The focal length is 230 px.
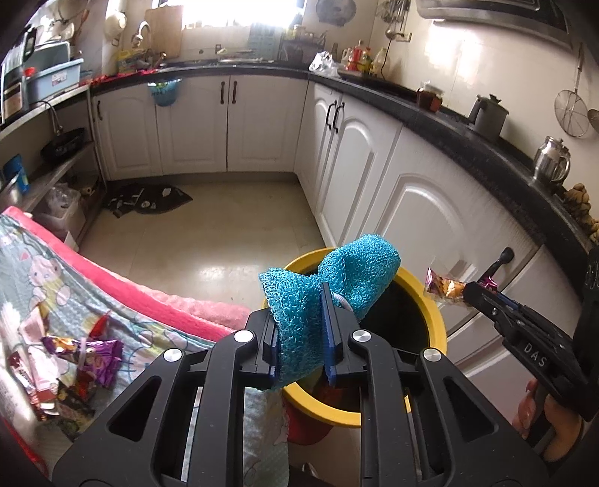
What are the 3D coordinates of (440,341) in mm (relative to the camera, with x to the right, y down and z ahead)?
(202, 147, 260)

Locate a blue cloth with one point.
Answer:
(333, 284)

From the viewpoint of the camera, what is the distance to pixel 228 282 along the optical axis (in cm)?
88.8

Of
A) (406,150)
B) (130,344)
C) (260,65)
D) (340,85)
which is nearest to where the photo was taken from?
(130,344)

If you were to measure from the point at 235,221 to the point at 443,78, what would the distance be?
4.310 ft

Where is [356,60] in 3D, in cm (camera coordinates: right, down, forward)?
(35.1, -108.1, 106.6)

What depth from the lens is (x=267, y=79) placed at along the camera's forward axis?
0.966 metres

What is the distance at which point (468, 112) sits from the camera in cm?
69.1

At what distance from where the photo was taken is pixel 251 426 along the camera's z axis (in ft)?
0.450

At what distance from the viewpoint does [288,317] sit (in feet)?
0.322

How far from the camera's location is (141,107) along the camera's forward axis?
86.5 centimetres

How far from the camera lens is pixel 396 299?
14.10 inches

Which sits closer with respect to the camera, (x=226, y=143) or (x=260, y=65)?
(x=260, y=65)

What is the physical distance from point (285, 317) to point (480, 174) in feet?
1.134

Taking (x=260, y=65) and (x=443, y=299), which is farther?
(x=260, y=65)

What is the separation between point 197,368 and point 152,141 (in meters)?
1.379

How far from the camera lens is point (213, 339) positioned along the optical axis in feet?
0.609

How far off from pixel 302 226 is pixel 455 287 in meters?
1.045
